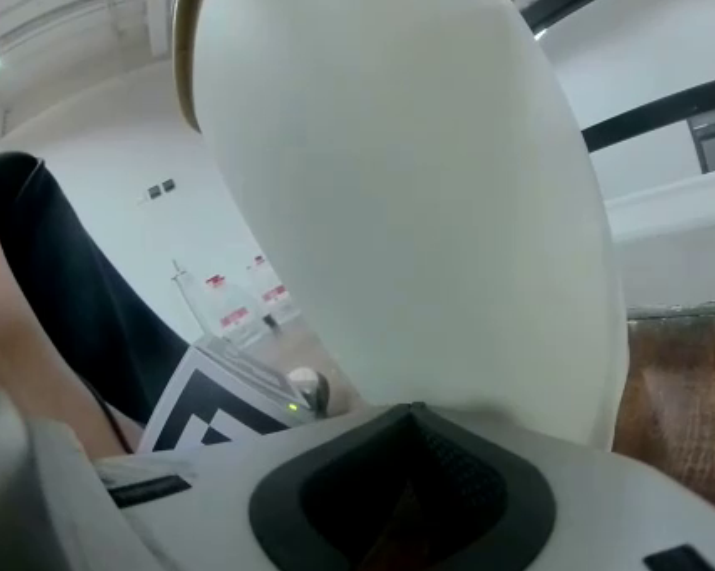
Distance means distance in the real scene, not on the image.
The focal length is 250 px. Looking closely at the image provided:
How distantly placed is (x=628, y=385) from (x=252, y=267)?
2.315 metres

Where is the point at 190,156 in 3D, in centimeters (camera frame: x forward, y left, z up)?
(208.7, 161.5, 116.3)

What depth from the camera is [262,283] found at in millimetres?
2145

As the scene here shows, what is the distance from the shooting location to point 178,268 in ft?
6.627

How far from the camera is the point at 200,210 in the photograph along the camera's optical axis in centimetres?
212.2

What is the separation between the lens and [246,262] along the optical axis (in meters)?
2.249

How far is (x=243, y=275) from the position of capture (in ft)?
7.312

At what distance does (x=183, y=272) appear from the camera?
2.024 meters

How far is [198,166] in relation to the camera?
6.941 ft

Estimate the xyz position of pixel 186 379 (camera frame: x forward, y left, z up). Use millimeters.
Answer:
(103, 77, -41)

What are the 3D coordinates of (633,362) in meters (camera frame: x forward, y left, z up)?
(0.165, -0.286, -0.089)

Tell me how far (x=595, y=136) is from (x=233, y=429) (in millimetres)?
447

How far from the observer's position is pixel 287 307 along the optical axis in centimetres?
217.1

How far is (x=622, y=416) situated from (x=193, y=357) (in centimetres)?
32.0

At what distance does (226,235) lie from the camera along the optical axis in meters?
2.200

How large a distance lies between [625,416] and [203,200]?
2733 mm
